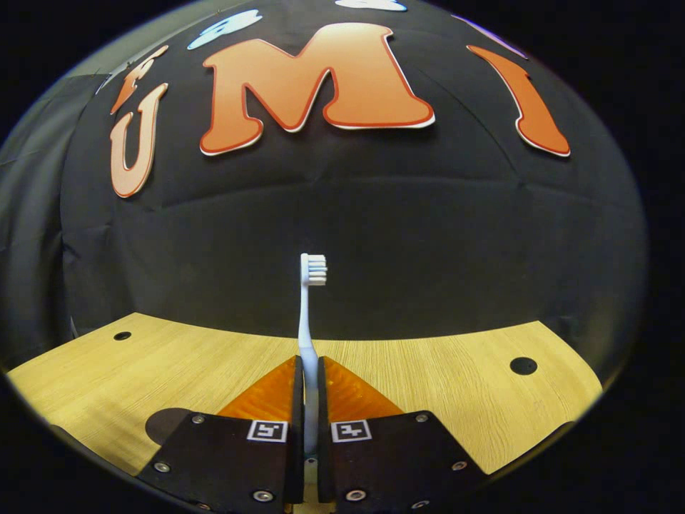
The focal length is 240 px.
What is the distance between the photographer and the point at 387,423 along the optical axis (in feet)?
0.210

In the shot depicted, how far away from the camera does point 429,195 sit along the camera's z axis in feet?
1.061

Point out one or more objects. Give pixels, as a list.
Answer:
- white toothbrush [304, 323]

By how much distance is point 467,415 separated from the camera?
17.4cm

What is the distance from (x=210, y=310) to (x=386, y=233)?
37.8 centimetres

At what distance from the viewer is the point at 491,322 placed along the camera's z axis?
0.354 metres

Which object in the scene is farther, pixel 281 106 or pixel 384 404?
pixel 281 106

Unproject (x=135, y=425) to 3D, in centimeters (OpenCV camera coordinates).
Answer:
(-22.9, 22.0, 11.2)

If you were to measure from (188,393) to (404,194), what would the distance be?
17.15 inches

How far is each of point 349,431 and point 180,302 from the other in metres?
0.526

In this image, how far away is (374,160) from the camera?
323 mm

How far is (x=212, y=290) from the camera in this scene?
405 millimetres

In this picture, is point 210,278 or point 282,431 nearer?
point 282,431

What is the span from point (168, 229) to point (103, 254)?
1.168 feet

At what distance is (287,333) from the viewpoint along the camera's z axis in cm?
39.6

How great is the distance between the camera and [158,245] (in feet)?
1.355

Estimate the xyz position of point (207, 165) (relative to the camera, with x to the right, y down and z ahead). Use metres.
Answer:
(-0.236, -0.203, 0.355)

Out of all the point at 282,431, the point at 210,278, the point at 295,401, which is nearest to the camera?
the point at 282,431
